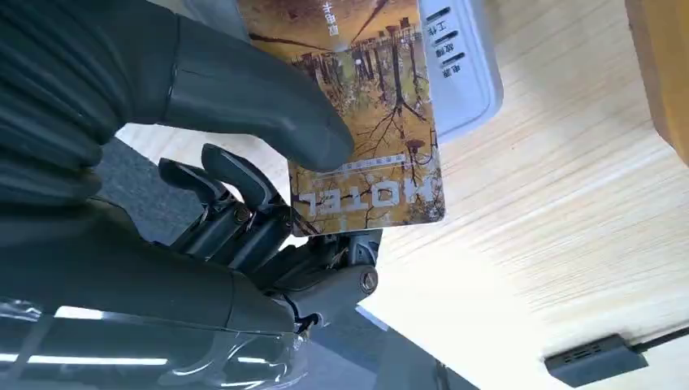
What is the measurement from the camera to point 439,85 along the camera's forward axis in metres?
0.110
